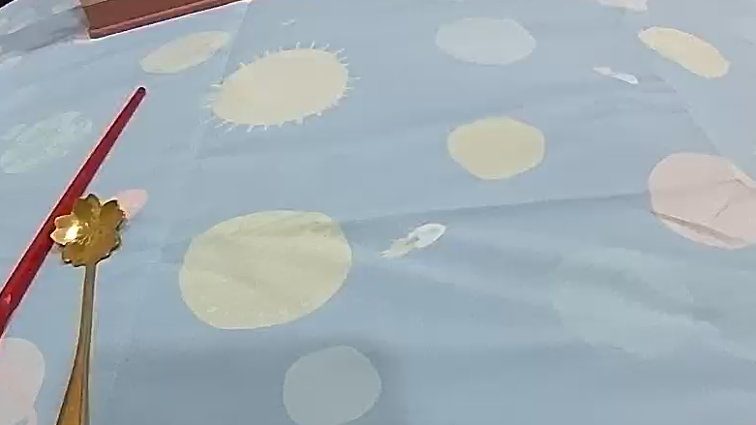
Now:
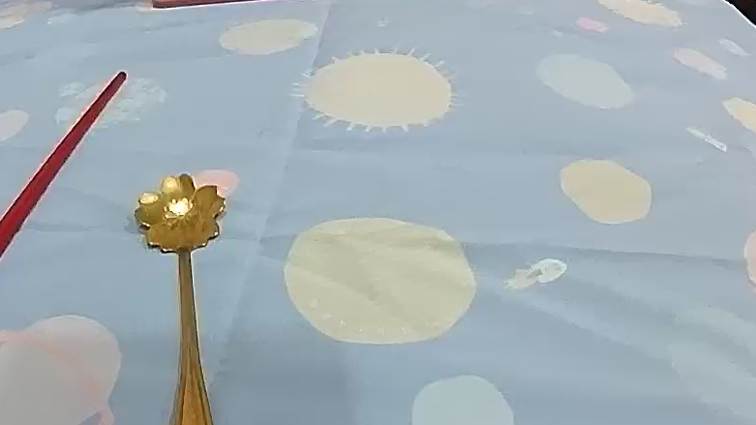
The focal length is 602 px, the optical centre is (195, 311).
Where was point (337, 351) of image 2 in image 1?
[220, 339]
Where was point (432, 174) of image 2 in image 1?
[320, 162]
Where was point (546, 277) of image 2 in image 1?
[423, 242]
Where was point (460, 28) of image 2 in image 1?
[366, 11]
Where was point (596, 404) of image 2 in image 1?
[468, 357]
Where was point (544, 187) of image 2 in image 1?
[431, 155]
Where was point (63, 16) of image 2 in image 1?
[11, 60]
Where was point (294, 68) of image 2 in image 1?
[206, 80]
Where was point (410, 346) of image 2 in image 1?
[286, 325]
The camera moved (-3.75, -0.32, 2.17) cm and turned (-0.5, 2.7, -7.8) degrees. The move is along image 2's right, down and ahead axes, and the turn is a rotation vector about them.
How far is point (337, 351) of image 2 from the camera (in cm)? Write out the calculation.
Same point in image 1: (220, 339)
Lens distortion: small
With the camera's turn undone = (220, 339) rotated by (0.5, -2.7, 7.8) degrees = (188, 335)
Shift in x = 188 - 337 = -149 px
Pixels from centre = 188 - 195 = -7 px
Depth = (focal length × move right - pixels from centre × move ahead) / shift = (602 × (-3.75) - (-7) × 2.17) / (-149) = (-2257.5 - (-15.19)) / (-149) = -2242.31 / (-149) = 15.0 cm
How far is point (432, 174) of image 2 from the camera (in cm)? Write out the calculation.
Same point in image 1: (320, 162)
Lens distortion: too large to triangulate
Depth ≈ 18.8 cm
